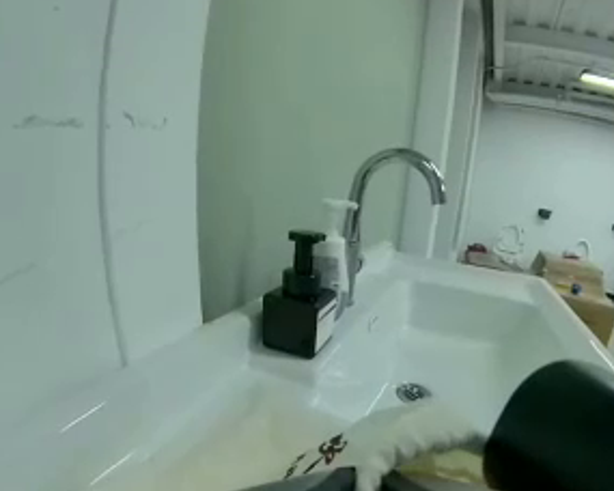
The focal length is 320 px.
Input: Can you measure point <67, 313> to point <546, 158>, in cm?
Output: 488.7 centimeters.
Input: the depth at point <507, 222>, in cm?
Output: 390.3 centimeters.
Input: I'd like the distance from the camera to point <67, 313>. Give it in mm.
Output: 219 millimeters.
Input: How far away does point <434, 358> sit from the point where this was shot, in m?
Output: 0.637 meters.
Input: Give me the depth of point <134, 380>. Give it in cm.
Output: 25.3 centimeters.
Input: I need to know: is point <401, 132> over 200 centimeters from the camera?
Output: No.
